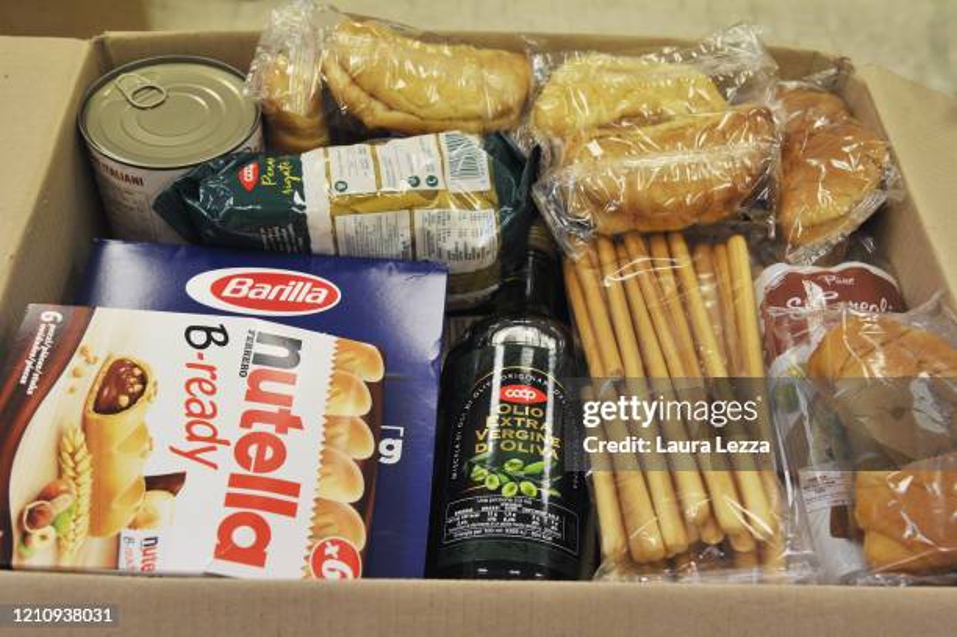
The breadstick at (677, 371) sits 86.8 cm from the camera.
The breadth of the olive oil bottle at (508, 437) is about 7.0 cm.
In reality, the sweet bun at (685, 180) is 6.6 cm wide.
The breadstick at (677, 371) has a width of 1.5 cm.
